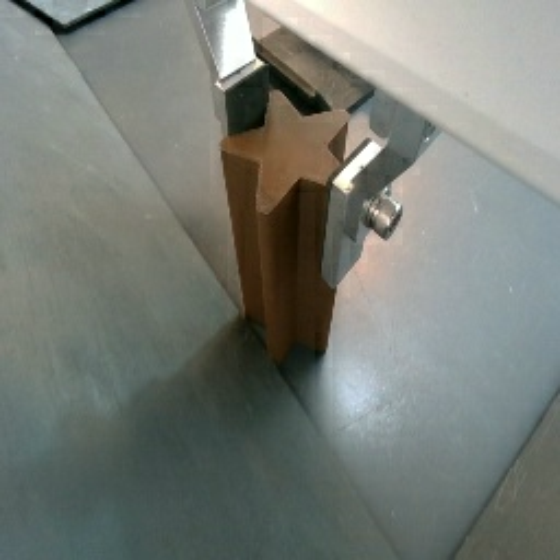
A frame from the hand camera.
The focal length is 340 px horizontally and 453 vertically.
* **further back: the spot at pixel (125, 523) or the spot at pixel (309, 407):** the spot at pixel (309, 407)
* **distance from camera to the spot at pixel (84, 362):** 13 centimetres
* **point-to-point distance the spot at pixel (125, 523)–the spot at pixel (219, 528):** 3 centimetres
* **camera depth of the spot at pixel (219, 528):** 11 centimetres
